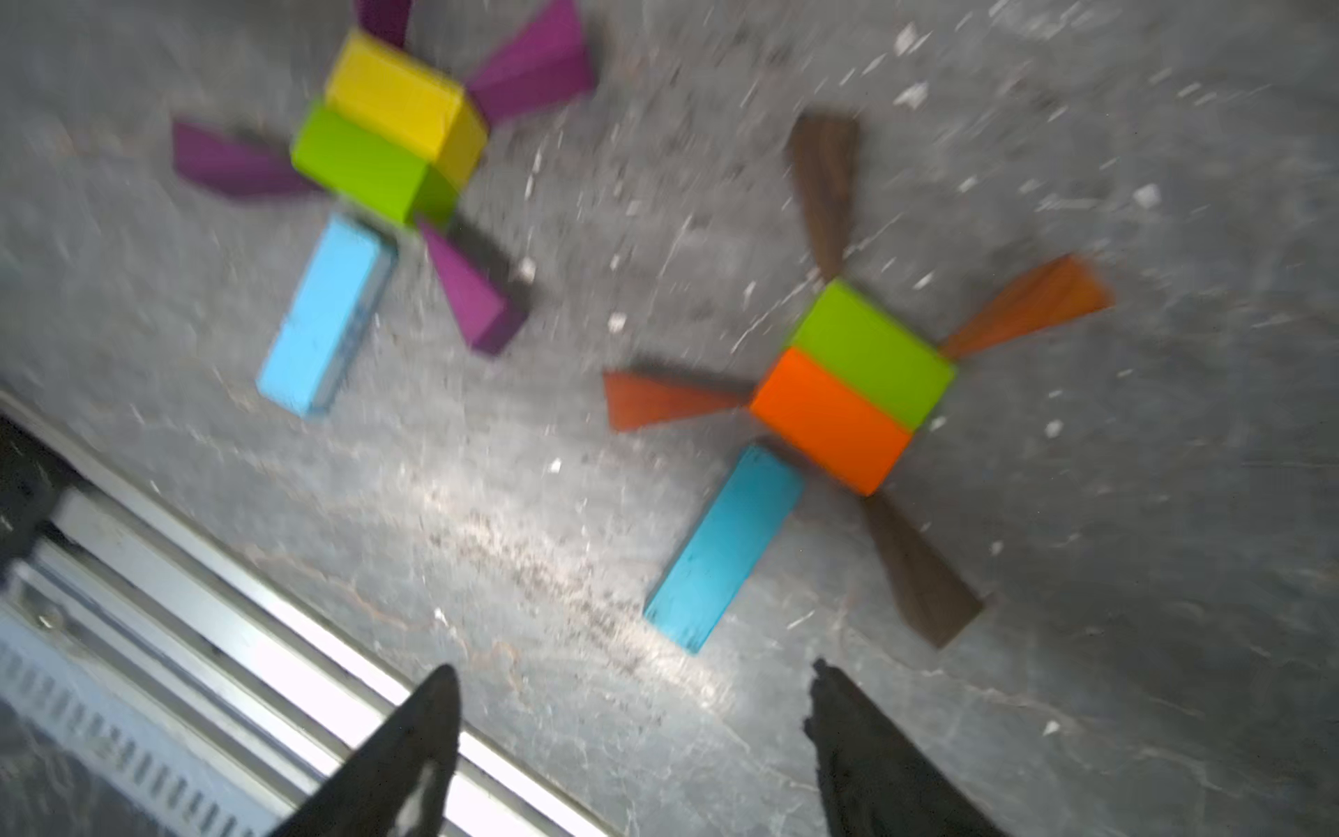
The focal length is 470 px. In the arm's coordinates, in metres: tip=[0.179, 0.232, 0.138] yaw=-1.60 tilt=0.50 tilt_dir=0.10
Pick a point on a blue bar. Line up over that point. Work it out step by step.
Blue bar: at (755, 501)
Where the gripper would land: (666, 541)
Offset right in the image ≈ 0.039 m
Offset up in the image ≈ 0.021 m
Image right, in the arm's axes = (cos(yaw), sin(yaw)) = (cos(-1.60), sin(-1.60)) = (-0.029, -1.000)
Image up, in the arm's axes = (-sin(yaw), cos(yaw)) = (1.000, -0.029)
Move = offset right × image right + offset up × image up = 0.039 × (-0.029, -1.000) + 0.021 × (1.000, -0.029) = (0.020, -0.040) m
New position = tip + move = (0.179, 0.232) + (0.020, -0.040) = (0.199, 0.192) m
Distance to move = √(0.020² + (-0.040)²) = 0.045 m
Lined up to begin with (within 0.02 m)? 0.045 ≥ 0.02, so no
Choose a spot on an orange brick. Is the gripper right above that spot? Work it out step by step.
Orange brick: at (806, 405)
Where the gripper would land: (666, 541)
Offset right in the image ≈ 0.058 m
Offset up in the image ≈ 0.060 m
Image right, in the arm's axes = (cos(yaw), sin(yaw)) = (cos(-1.60), sin(-1.60)) = (-0.029, -1.000)
Image up, in the arm's axes = (-sin(yaw), cos(yaw)) = (1.000, -0.029)
Move = offset right × image right + offset up × image up = 0.058 × (-0.029, -1.000) + 0.060 × (1.000, -0.029) = (0.058, -0.060) m
New position = tip + move = (0.179, 0.232) + (0.058, -0.060) = (0.237, 0.172) m
Distance to move = √(0.058² + (-0.060)²) = 0.083 m
Lined up (within 0.02 m)? 0.083 ≥ 0.02, so no
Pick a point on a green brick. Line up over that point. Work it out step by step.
Green brick: at (848, 335)
Where the gripper would land: (666, 541)
Offset right in the image ≈ 0.075 m
Offset up in the image ≈ 0.086 m
Image right, in the arm's axes = (cos(yaw), sin(yaw)) = (cos(-1.60), sin(-1.60)) = (-0.029, -1.000)
Image up, in the arm's axes = (-sin(yaw), cos(yaw)) = (1.000, -0.029)
Move = offset right × image right + offset up × image up = 0.075 × (-0.029, -1.000) + 0.086 × (1.000, -0.029) = (0.084, -0.077) m
New position = tip + move = (0.179, 0.232) + (0.084, -0.077) = (0.263, 0.155) m
Distance to move = √(0.084² + (-0.077)²) = 0.114 m
Lined up to begin with (within 0.02 m)? 0.114 ≥ 0.02, so no
